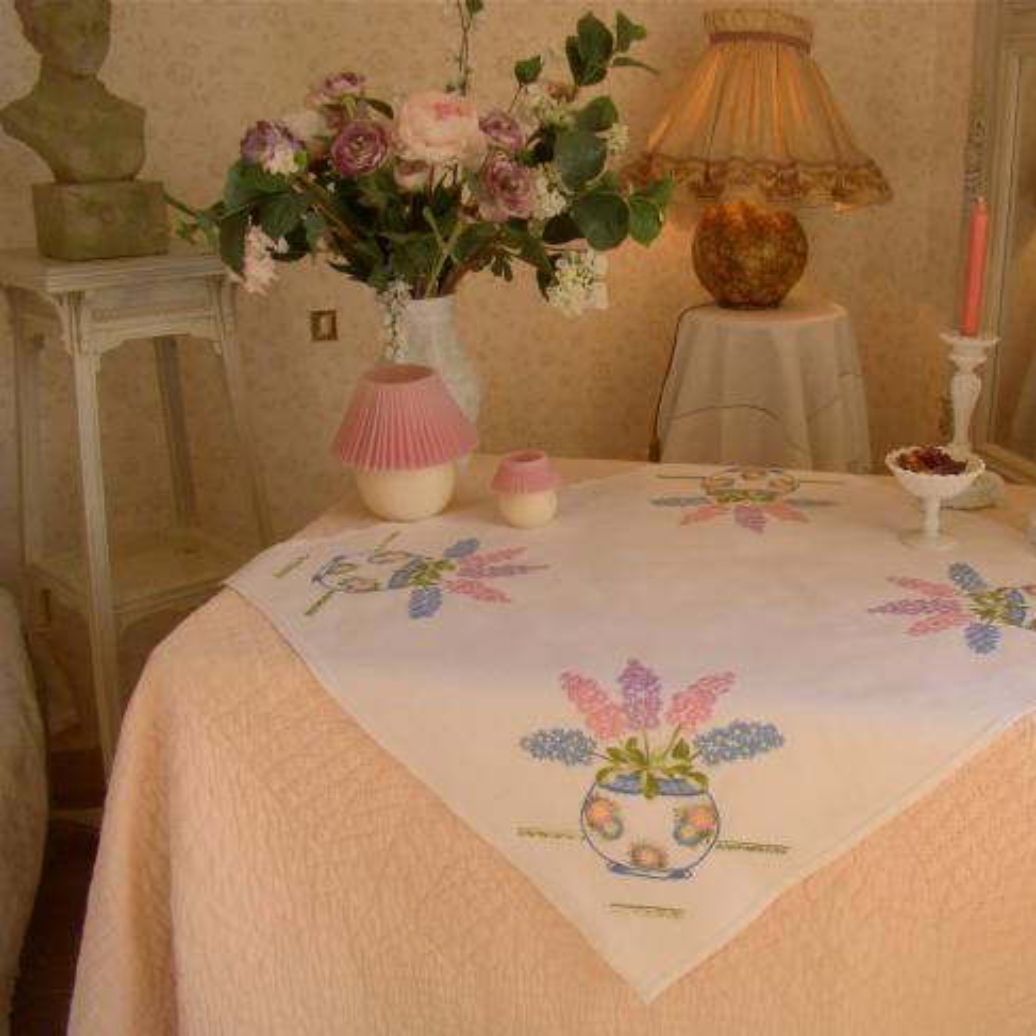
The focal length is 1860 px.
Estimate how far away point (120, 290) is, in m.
2.50
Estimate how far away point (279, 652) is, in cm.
192.2
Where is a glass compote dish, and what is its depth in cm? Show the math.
Location: (930, 488)
Opposite edges: (928, 549), (932, 447)
Size in pixels = √((932 − 928)² + (549 − 447)²) = 102 px
Real size ≈ 11.4 cm
Depth = focal length × real size ÷ size in pixels = 1860 × 11.4 ÷ 102 = 207.9 cm
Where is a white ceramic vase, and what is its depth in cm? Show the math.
Location: (441, 349)
Opposite edges: (411, 298), (479, 422)
Size in pixels = √((479 − 411)² + (422 − 298)²) = 141 px
Real size ≈ 17.1 cm
Depth = focal length × real size ÷ size in pixels = 1860 × 17.1 ÷ 141 = 225.6 cm
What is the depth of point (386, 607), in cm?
199.4
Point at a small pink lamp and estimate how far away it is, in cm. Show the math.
Location: (403, 441)
Opposite edges: (398, 364), (407, 520)
Size in pixels = √((407 − 398)² + (520 − 364)²) = 156 px
Real size ≈ 17.9 cm
Depth = focal length × real size ÷ size in pixels = 1860 × 17.9 ÷ 156 = 213.4 cm
